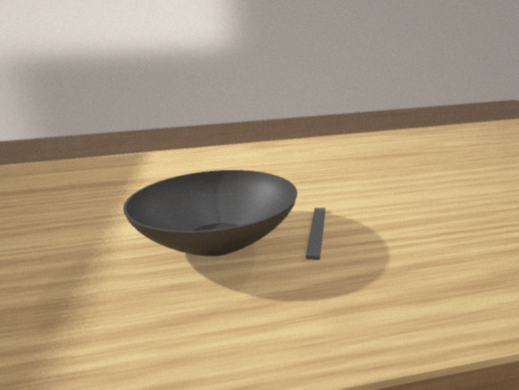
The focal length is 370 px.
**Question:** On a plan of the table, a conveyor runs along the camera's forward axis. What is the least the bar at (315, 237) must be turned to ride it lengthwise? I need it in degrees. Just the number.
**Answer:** 13

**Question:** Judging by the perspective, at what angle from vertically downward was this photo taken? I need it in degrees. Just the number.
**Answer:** 70

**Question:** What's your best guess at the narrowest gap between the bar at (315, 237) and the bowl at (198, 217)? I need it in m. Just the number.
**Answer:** 0.03

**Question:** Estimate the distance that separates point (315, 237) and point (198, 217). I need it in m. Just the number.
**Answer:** 0.11

